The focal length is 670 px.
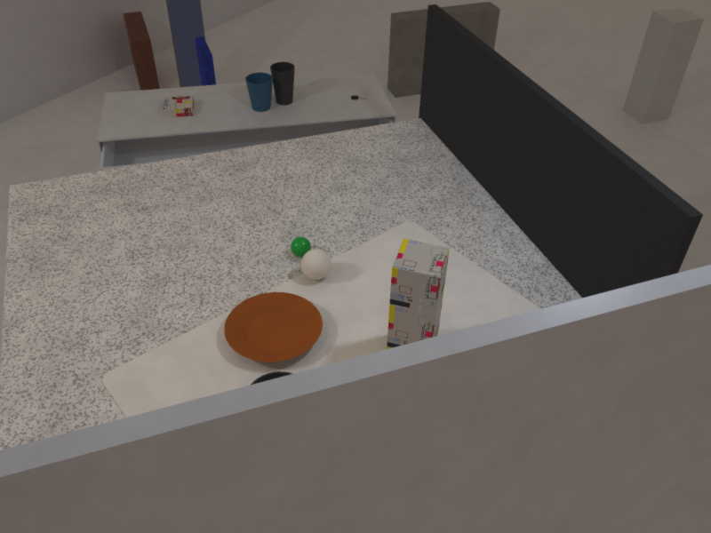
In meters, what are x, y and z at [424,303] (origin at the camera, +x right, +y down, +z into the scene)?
(0.102, 0.055, 0.993)

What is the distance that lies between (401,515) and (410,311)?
0.43 m

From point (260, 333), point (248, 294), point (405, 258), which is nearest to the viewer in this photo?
point (405, 258)

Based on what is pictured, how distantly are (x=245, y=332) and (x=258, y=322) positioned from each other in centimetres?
3.1

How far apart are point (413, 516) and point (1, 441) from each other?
2.208 feet

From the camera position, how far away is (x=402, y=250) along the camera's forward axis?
99.6 centimetres

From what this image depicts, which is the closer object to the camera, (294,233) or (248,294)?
(248,294)

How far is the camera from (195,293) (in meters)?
1.22

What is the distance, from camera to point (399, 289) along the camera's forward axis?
0.99 meters

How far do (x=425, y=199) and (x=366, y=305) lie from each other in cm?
36.2

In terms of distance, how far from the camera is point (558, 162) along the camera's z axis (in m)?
1.21

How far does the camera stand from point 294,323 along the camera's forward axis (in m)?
1.16

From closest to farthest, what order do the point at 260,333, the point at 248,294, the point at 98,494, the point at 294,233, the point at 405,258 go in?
the point at 98,494 < the point at 405,258 < the point at 260,333 < the point at 248,294 < the point at 294,233

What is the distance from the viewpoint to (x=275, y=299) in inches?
46.87

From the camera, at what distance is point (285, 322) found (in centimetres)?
116.3

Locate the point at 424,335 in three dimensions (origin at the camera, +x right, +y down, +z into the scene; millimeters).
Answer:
(106, 106, 1035)

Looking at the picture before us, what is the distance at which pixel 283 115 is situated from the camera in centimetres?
206.5

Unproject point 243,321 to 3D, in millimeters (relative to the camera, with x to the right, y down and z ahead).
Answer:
(-192, 94, 1156)

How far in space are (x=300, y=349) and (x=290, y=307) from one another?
108 mm

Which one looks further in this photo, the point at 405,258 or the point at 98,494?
the point at 405,258

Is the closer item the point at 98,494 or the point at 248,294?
the point at 98,494

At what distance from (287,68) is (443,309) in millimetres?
1193

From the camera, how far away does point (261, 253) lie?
51.72 inches
